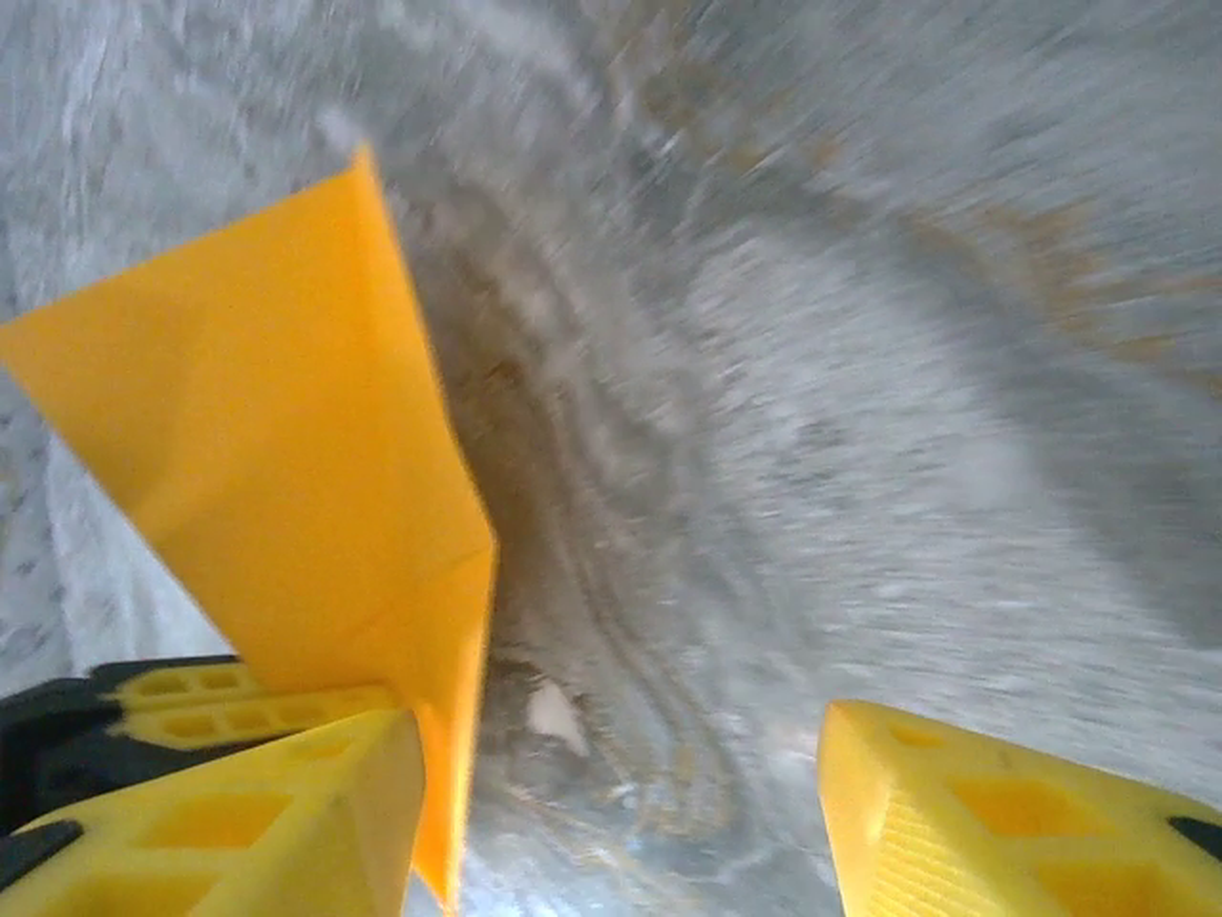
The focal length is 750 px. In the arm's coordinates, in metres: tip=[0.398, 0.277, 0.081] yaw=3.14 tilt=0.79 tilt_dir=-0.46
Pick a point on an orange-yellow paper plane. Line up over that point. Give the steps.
Orange-yellow paper plane: at (243, 386)
Going straight down, the gripper lands at: (841, 615)
Offset right in the image ≈ -0.114 m
Offset up in the image ≈ 0.045 m
Image right, in the arm's axes = (cos(yaw), sin(yaw)) = (cos(3.14), sin(3.14)) = (-1.000, 0.002)
Image up, in the arm's axes = (-sin(yaw), cos(yaw)) = (-0.002, -1.000)
Move = offset right × image right + offset up × image up = -0.114 × (-1.000, 0.002) + 0.045 × (-0.002, -1.000) = (0.114, -0.045) m
Goal = tip + move = (0.398, 0.277) + (0.114, -0.045) = (0.512, 0.232) m
Length of the move = √(0.114² + (-0.045)²) = 0.123 m
Lined up before moving (within 0.02 m)? 0.123 ≥ 0.02, so no
